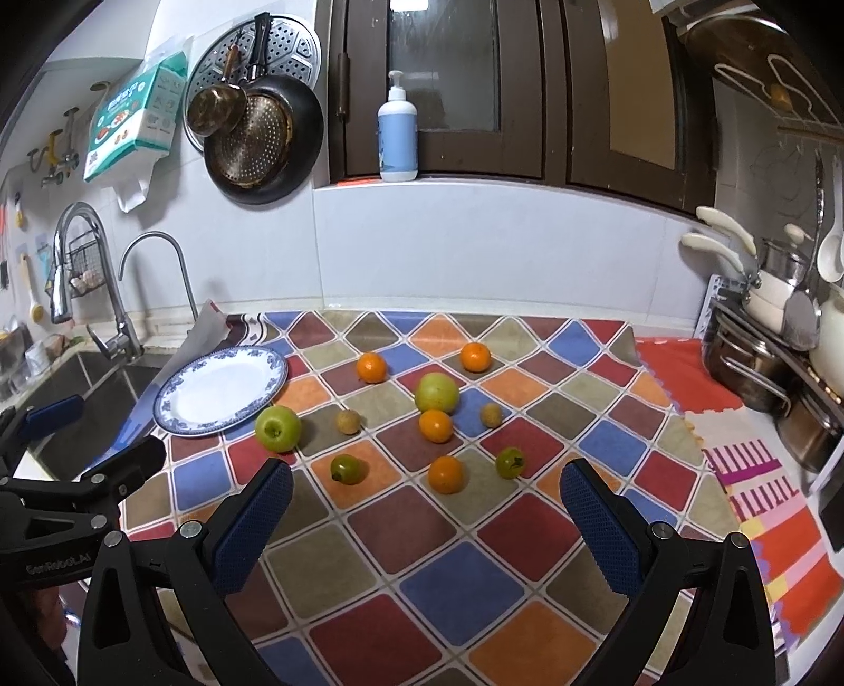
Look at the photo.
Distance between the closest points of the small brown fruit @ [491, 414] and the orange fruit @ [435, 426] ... 4.0 centimeters
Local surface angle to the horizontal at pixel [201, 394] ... 1 degree
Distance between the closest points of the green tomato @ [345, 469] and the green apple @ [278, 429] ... 5.0 centimeters
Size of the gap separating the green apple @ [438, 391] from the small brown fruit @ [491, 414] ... 2.7 centimeters
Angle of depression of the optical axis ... 28 degrees
